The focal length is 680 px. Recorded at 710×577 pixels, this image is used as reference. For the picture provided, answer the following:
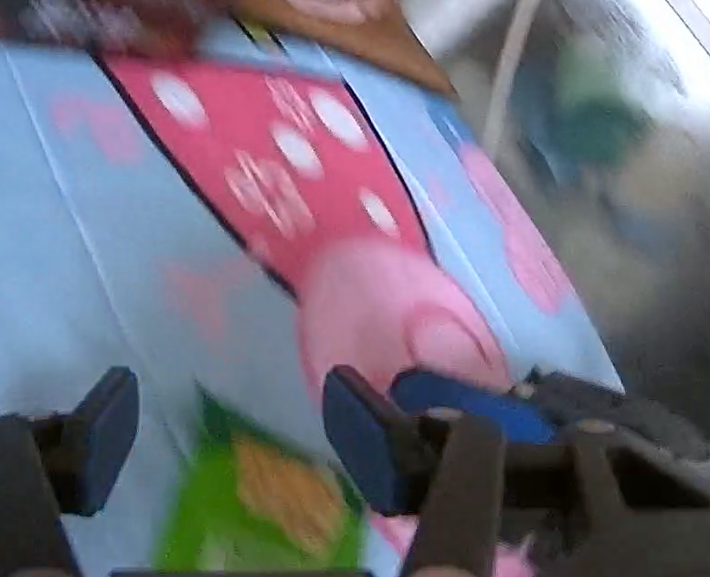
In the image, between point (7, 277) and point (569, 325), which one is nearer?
point (7, 277)

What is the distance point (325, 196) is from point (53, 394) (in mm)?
185

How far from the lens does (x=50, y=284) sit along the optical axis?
18.0cm

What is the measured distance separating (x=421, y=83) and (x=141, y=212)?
36.9 cm

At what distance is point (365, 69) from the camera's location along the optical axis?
46.5 centimetres

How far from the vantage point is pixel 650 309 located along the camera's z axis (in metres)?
0.648

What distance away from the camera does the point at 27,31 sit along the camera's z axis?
21.5 cm

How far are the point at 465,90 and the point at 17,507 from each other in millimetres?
692

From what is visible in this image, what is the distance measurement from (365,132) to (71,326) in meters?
0.258

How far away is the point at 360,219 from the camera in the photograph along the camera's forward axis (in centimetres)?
33.4

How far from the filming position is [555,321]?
0.467 m

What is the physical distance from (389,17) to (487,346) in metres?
0.361

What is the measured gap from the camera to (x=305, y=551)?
7.85 inches

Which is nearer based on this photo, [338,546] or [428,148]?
[338,546]

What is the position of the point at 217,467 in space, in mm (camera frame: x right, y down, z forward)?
(-39, 53, 191)

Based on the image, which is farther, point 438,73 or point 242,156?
point 438,73

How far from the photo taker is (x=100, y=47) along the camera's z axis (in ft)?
0.816

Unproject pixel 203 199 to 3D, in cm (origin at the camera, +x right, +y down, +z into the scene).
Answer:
(-5.8, -3.4, 25.3)

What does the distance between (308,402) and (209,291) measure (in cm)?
5.2

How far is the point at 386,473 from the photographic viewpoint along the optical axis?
100 mm

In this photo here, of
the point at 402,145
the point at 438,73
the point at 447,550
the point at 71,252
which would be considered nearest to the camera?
the point at 447,550

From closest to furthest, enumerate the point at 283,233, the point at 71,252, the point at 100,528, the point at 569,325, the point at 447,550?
1. the point at 447,550
2. the point at 100,528
3. the point at 71,252
4. the point at 283,233
5. the point at 569,325

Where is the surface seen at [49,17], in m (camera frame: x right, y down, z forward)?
(-0.111, -0.100, 0.218)
